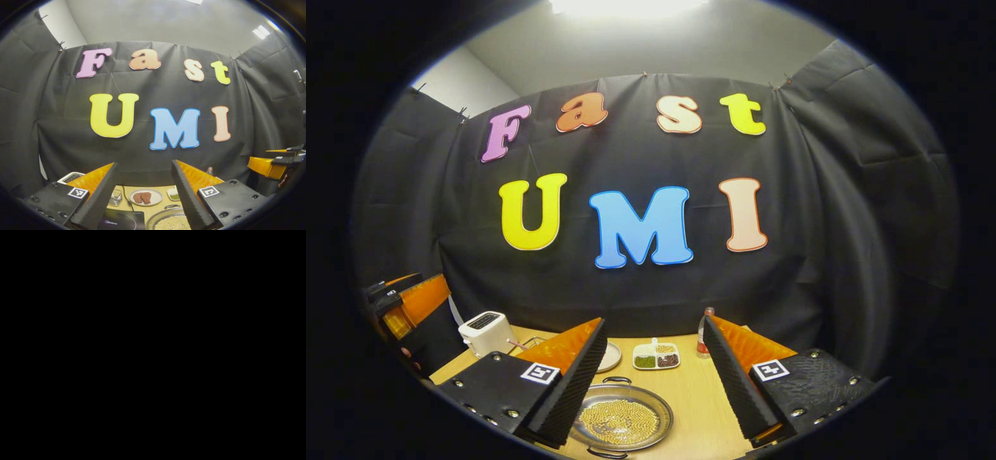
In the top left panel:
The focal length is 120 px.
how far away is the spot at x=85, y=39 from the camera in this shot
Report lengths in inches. 61
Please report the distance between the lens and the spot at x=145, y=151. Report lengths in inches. 30
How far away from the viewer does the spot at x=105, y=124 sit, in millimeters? 739
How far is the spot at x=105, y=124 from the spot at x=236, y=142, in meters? 1.16
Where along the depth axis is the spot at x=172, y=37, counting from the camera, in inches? 65
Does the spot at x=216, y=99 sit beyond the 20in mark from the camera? Yes.
